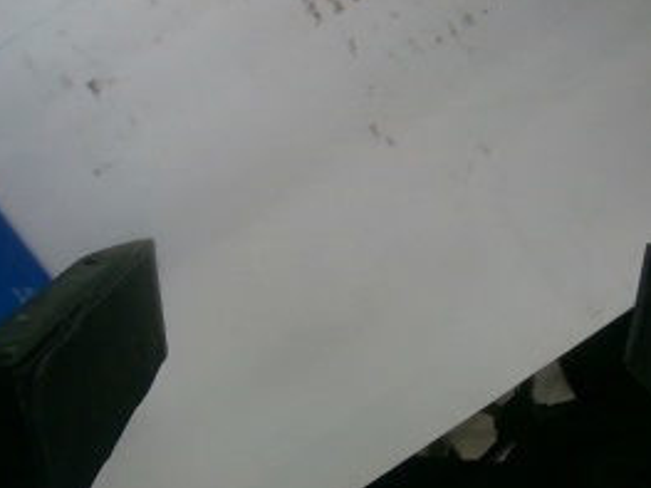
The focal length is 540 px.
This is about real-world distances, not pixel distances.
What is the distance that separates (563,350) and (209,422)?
0.658ft

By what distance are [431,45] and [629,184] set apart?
0.441 ft

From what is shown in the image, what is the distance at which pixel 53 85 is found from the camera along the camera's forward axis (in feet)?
0.887

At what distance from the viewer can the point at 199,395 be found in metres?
0.293

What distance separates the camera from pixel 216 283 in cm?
28.7

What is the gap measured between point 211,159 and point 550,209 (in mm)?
185

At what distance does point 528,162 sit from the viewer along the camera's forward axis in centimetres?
28.8

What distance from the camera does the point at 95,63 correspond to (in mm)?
270

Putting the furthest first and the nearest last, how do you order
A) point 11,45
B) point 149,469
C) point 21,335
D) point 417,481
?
point 417,481
point 149,469
point 11,45
point 21,335

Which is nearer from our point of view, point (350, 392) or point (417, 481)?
point (350, 392)

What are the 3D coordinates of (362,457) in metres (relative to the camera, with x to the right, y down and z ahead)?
(0.021, 0.119, 0.302)

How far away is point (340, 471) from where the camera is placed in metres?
0.303

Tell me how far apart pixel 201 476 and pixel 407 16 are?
0.271 meters

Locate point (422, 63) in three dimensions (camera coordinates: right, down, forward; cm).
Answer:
(5.1, -9.5, 27.9)

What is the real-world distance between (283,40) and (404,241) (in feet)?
0.402

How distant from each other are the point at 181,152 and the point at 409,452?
205 millimetres

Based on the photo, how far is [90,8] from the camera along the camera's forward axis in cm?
26.7

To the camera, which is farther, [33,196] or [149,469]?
[149,469]

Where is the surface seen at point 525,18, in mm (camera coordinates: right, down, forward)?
(107, -120, 278)

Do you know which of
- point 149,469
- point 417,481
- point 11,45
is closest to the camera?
point 11,45

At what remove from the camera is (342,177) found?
28.4 cm

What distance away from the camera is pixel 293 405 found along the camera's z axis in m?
0.297

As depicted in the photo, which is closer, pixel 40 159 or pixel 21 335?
pixel 21 335
